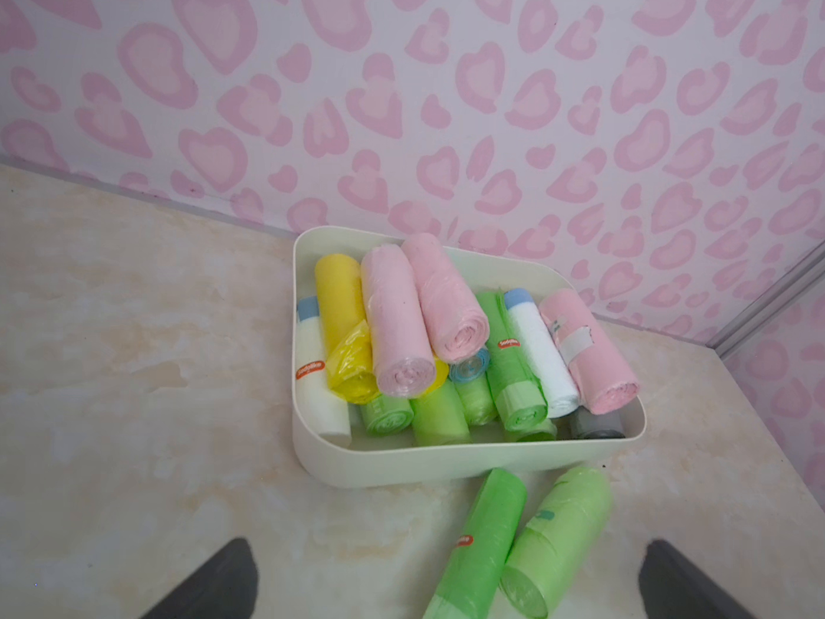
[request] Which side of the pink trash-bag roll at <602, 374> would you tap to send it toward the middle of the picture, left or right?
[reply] Right.
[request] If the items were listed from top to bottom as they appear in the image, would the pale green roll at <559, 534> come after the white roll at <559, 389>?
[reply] Yes.
